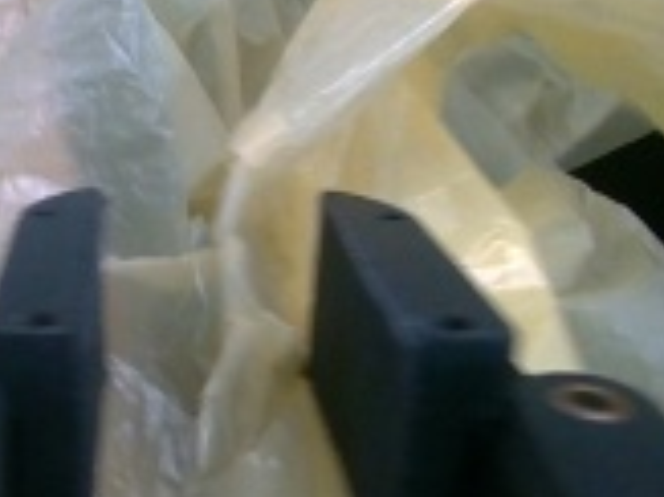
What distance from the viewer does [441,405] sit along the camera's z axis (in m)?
0.081

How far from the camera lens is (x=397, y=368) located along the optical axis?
81 mm

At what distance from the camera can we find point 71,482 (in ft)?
0.258

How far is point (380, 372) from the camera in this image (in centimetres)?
8.6

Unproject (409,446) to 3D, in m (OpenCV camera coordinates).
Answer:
(0.007, 0.018, 0.081)

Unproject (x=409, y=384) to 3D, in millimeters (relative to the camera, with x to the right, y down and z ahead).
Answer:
(6, 12, 80)

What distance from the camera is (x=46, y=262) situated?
0.090m

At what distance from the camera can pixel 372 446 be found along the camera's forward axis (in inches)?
3.46

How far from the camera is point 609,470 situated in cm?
7.1

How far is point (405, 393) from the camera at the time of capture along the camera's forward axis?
0.081 meters
